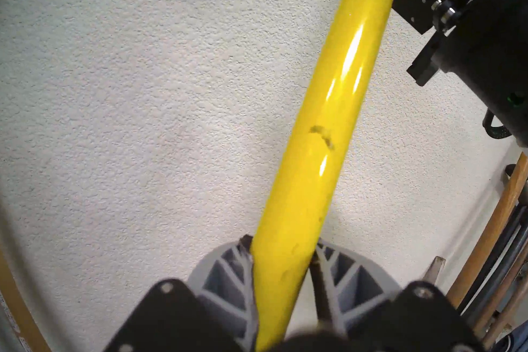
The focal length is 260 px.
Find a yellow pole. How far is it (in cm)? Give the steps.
Position in the image: (326, 111)
Edge pixels: (294, 124), (349, 143)
Span in pixels = √((349 - 294)² + (143 - 124)²) = 58 px
Actual span ≈ 2.5 cm
Distance = focal length × actual span / span in pixels = 260 × 2.5 / 58 = 11.2 cm
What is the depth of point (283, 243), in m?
0.101
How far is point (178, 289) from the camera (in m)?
0.075
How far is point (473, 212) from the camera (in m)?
0.577
